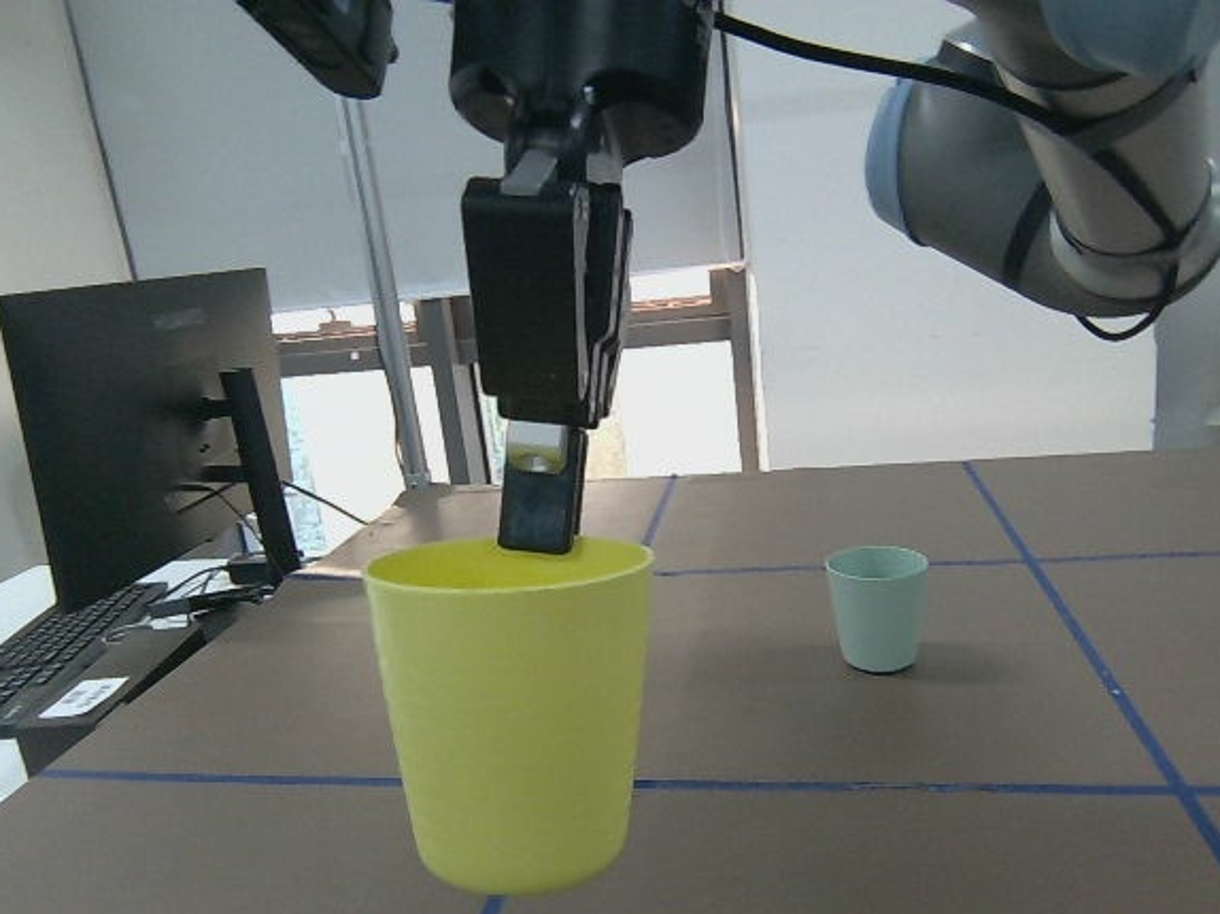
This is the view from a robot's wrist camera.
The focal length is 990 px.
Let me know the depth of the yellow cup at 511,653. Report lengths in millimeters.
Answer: Along the camera's viewing axis, the yellow cup at 511,653 is 266 mm out.
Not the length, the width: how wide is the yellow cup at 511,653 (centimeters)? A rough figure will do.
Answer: The breadth of the yellow cup at 511,653 is about 7 cm.
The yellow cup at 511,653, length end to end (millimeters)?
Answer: The overall length of the yellow cup at 511,653 works out to 108 mm.
